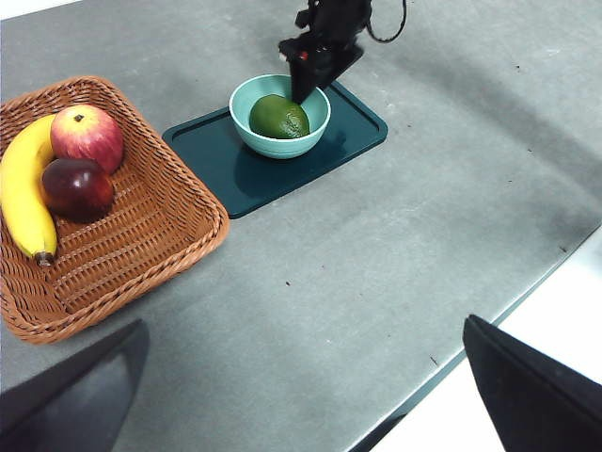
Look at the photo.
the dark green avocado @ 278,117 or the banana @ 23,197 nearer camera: the banana
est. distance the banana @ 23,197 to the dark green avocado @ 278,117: 27.4 cm
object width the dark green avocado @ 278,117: 7.0 cm
